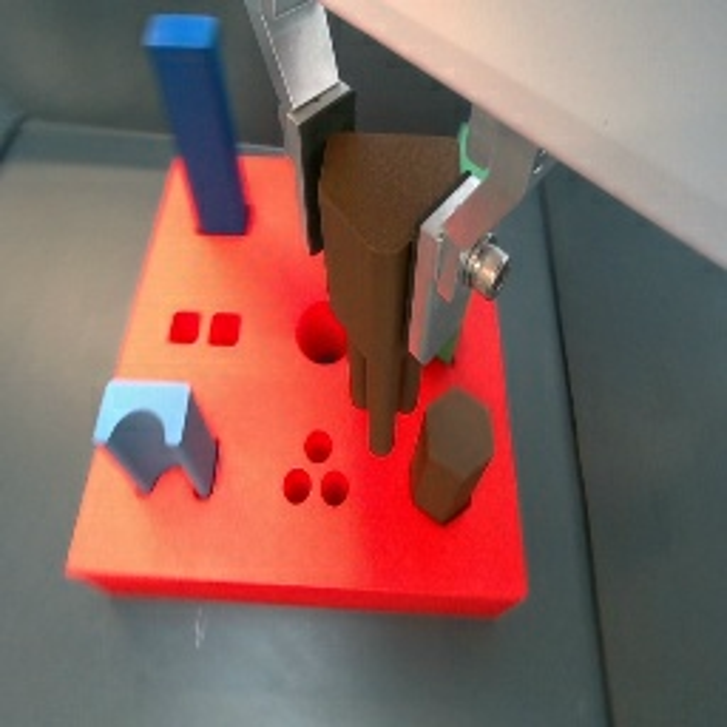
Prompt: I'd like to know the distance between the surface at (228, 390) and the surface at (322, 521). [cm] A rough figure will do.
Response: Roughly 8 cm

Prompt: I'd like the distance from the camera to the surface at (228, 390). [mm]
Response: Roughly 257 mm

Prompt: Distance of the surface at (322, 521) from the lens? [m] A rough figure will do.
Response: Roughly 0.23 m

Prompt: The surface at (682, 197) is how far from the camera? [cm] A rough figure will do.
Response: Roughly 6 cm

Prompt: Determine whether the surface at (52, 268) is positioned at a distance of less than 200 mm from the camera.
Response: Nope

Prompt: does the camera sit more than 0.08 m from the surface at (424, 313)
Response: Yep

